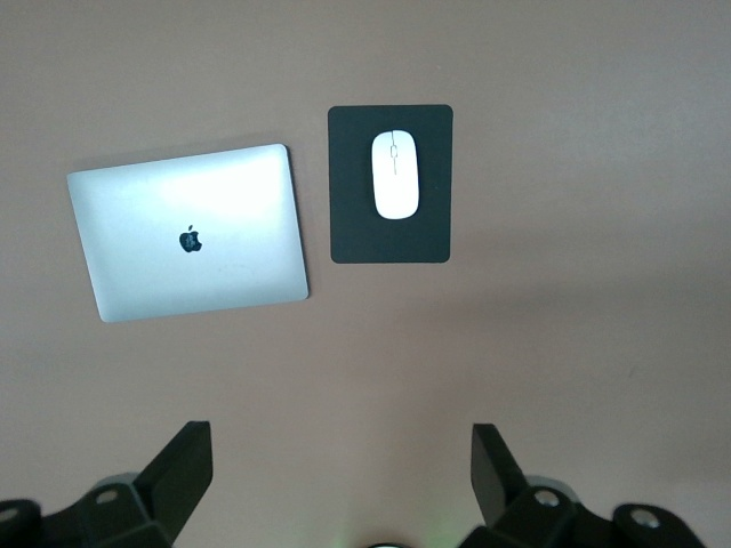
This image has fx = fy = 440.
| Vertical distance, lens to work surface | 610 mm |
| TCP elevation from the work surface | 460 mm |
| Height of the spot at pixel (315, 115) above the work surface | 0 mm |
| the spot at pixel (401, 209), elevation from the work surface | 16 mm |
